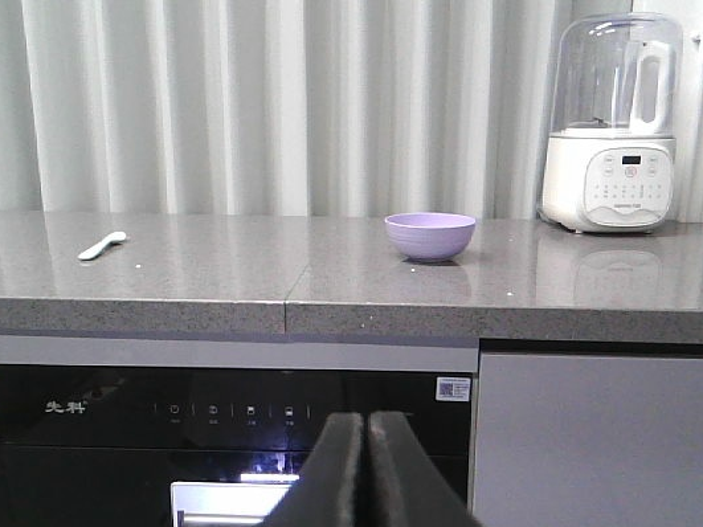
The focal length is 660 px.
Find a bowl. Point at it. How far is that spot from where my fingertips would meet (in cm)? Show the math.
Where the fingertips would meet: pixel (367, 461), depth ≈ 12.0 cm
Bowl: pixel (425, 237), depth ≈ 91.3 cm
Ahead = object depth - fingertip depth = 91.3 - 12.0 = 79.3 cm
Right of the fingertips ≈ 8.1 cm
Down from the fingertips ≈ -11.3 cm
Total distance = sqrt(ahead^2 + right^2 + down^2) = sqrt(79.3^2 + 8.1^2 + (-11.3)^2) = 80.5 cm
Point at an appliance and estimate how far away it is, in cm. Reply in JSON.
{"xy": [610, 144], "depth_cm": 110.9}
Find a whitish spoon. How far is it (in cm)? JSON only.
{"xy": [117, 237], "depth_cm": 107.3}
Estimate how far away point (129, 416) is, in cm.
82.7
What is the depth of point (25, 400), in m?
0.826
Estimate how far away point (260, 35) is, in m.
1.304
